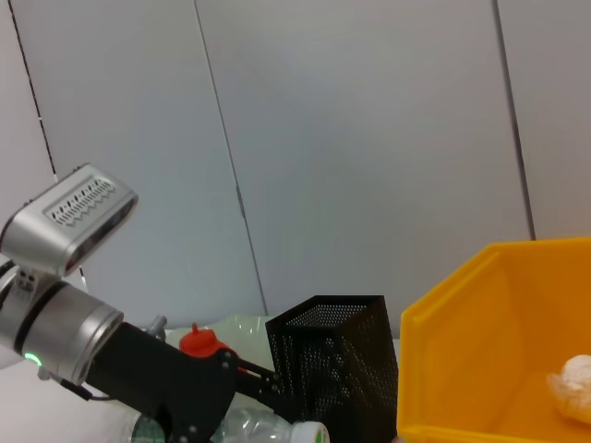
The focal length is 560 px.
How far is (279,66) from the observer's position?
713 mm

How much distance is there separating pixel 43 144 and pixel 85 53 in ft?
0.660

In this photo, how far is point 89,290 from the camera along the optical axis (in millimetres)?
1056

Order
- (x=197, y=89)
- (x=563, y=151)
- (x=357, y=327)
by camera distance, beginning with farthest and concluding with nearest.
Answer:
(x=197, y=89), (x=563, y=151), (x=357, y=327)

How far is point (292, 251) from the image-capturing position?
2.532 feet

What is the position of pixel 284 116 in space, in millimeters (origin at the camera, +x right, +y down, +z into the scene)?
(-22, -138, 726)

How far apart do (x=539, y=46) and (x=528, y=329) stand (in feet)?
0.870

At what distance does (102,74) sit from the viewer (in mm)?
901

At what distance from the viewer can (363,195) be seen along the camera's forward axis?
0.686 meters

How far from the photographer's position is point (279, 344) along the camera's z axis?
0.440m

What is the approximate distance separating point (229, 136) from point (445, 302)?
1.575 ft

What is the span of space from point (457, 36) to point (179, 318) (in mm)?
619

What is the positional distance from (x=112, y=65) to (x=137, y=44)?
0.067 m

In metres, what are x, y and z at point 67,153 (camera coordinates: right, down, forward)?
(-0.412, -0.122, 0.994)

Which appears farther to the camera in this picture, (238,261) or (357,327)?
(238,261)

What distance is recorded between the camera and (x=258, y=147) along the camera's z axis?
2.505 ft

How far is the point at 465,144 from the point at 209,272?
45.1 centimetres

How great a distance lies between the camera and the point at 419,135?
62.6cm

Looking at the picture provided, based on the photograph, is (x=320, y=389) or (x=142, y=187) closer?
(x=320, y=389)

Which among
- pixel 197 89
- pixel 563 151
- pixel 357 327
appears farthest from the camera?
pixel 197 89

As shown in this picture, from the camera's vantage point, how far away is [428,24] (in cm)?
59.4

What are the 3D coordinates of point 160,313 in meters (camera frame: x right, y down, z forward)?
(-0.242, 0.155, 0.959)

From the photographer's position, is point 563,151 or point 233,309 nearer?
point 563,151
